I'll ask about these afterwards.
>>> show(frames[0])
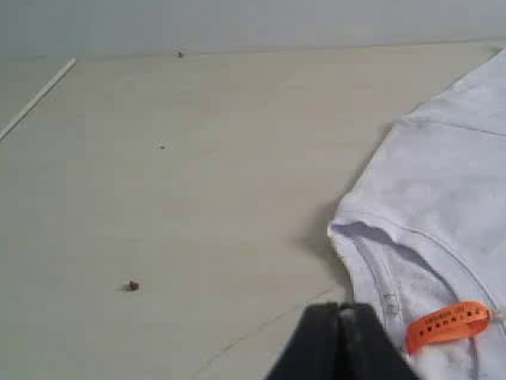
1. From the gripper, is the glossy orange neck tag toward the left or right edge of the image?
Right
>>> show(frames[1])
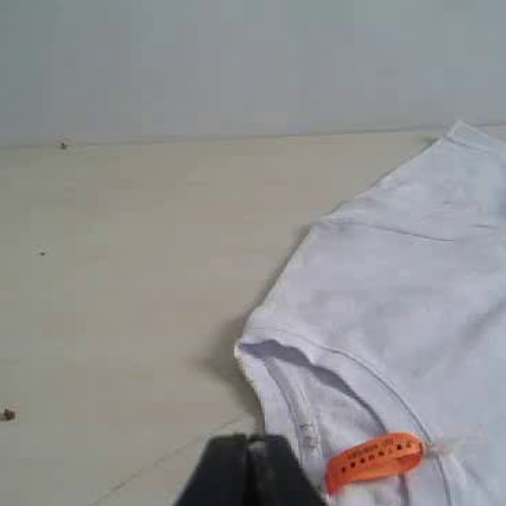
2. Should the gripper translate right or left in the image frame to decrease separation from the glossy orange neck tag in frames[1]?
Right
